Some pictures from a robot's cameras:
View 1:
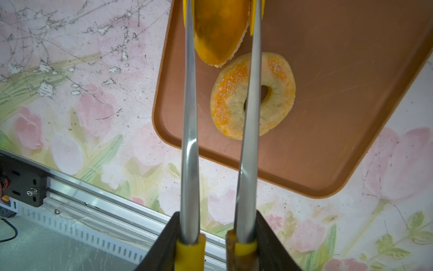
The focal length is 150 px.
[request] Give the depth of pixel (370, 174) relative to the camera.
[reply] 20.5 centimetres
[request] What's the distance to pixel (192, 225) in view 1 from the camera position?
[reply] 7.4 centimetres
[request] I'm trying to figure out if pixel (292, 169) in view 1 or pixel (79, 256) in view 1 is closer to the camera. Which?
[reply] pixel (292, 169) in view 1
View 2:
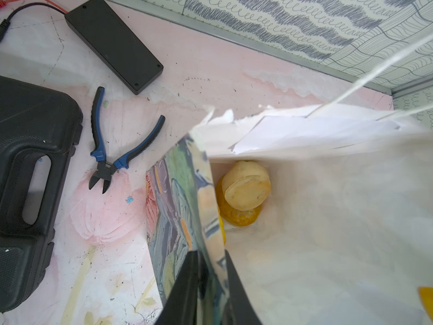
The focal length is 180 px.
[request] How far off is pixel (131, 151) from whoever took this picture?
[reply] 27.7 centimetres
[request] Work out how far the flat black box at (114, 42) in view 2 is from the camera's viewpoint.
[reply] 28.2 centimetres
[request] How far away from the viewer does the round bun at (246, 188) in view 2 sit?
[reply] 27.4 centimetres
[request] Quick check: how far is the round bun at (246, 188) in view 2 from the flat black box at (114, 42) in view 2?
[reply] 30.1 centimetres
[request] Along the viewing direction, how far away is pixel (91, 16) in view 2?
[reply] 27.1 centimetres
